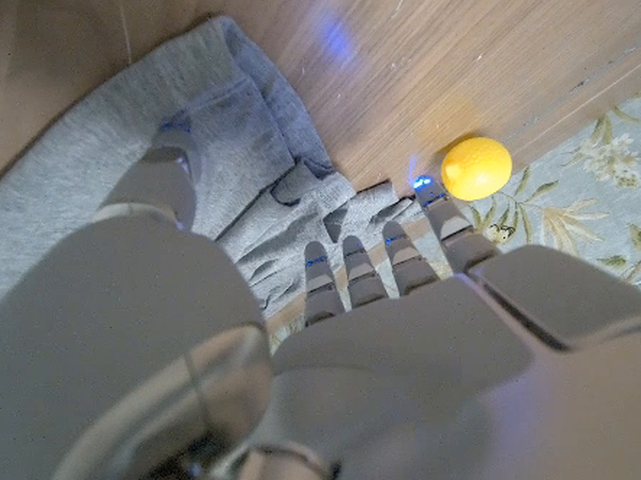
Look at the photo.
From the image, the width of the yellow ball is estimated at 6.6 cm.
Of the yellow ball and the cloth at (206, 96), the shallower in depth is the cloth.
